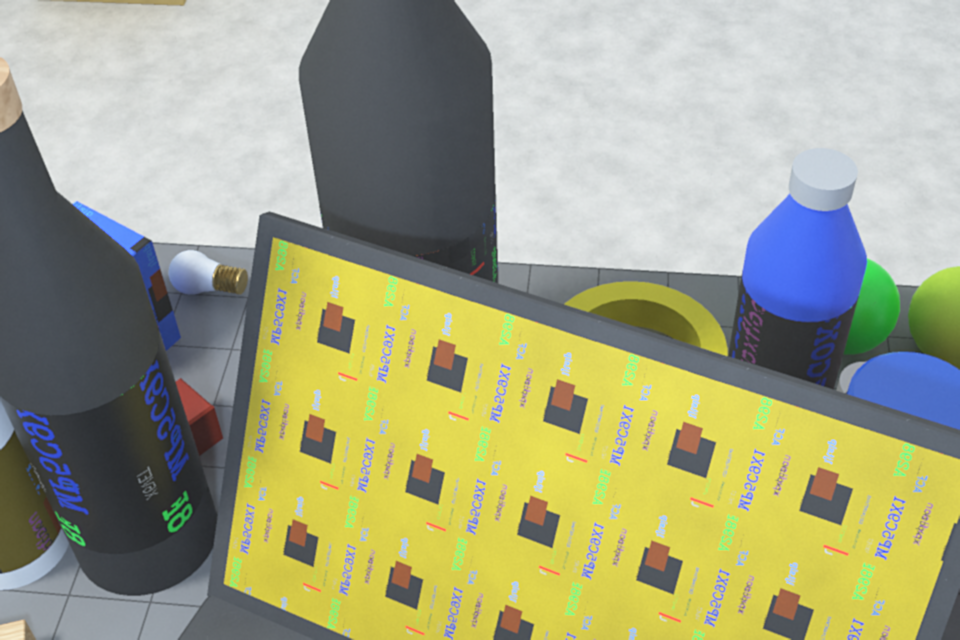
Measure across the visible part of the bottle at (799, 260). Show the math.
Real size ≈ 5.8 cm
Edges: (746, 246), (863, 277)
Size in the image = √((863 - 746)² + (277 - 246)²) = 121 px
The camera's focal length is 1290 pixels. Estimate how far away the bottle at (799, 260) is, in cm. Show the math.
Distance from the camera = focal length · real size / size in the image = 1290 · 5.8 / 121 = 61.8 cm
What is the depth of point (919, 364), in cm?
56.0
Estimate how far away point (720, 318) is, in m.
0.787
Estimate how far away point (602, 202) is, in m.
2.171
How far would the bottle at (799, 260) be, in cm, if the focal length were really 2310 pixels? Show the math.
Distance from the camera = focal length · real size / size in the image = 2310 · 5.8 / 121 = 110.7 cm
